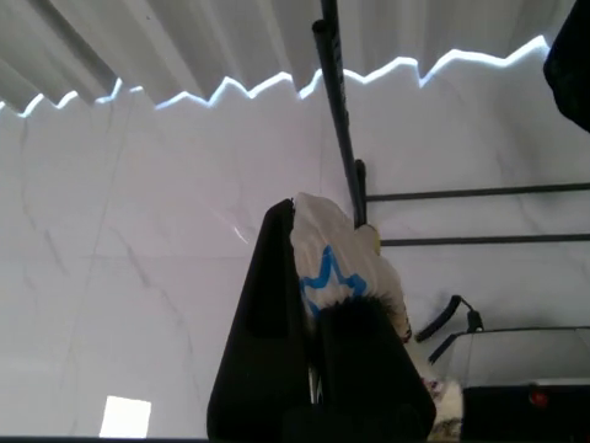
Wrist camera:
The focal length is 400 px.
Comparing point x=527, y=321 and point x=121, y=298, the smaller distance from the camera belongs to point x=527, y=321.
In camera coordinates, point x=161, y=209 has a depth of one hundred twenty-seven centimetres.
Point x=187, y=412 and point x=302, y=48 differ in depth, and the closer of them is point x=187, y=412.
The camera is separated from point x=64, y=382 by one hundred twelve centimetres.
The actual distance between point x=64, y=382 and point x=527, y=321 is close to one hundred twenty-seven centimetres.
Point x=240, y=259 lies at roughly one hundred eighteen centimetres from the camera.
